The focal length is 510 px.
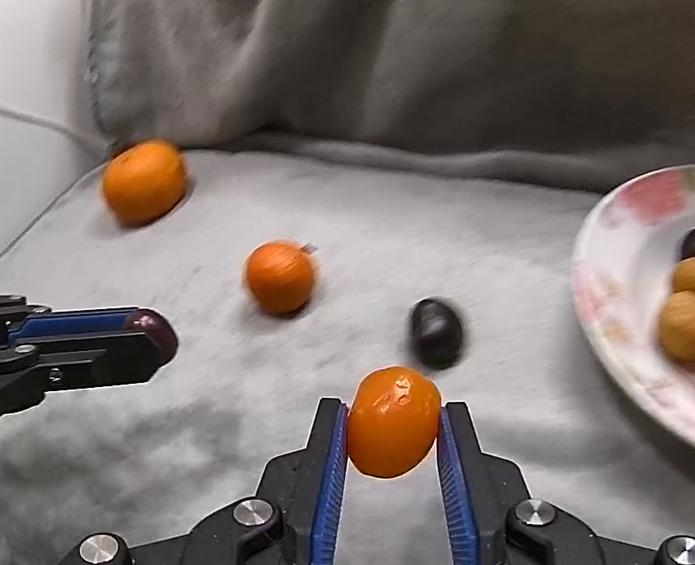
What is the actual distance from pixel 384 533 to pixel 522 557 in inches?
4.02

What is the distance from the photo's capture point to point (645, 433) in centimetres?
15.9

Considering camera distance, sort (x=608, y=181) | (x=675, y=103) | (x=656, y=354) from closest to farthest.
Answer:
(x=656, y=354) < (x=675, y=103) < (x=608, y=181)

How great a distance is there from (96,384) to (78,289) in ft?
0.701

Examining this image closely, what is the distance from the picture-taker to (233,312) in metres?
0.271

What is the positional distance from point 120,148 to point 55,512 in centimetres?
39.6

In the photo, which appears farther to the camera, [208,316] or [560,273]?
[208,316]

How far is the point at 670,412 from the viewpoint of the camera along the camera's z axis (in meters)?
0.136

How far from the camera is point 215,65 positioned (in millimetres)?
368

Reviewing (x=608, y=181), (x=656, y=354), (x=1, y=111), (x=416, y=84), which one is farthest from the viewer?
(x=1, y=111)

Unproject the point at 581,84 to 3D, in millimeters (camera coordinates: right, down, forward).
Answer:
(127, -110, 241)

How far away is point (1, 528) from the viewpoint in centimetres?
18.9

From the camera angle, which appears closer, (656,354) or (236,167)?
(656,354)

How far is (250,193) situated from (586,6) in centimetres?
25.6

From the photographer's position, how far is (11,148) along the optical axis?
418 mm

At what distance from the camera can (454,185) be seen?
0.307m

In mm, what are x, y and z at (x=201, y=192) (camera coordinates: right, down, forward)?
(-117, -72, 388)

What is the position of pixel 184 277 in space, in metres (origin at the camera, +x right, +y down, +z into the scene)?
(-0.103, -0.003, 0.308)

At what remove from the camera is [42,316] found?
0.174 meters

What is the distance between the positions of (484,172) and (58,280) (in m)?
0.325

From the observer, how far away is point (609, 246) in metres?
0.203

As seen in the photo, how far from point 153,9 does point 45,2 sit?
6.10 inches

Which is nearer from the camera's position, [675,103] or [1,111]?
[675,103]
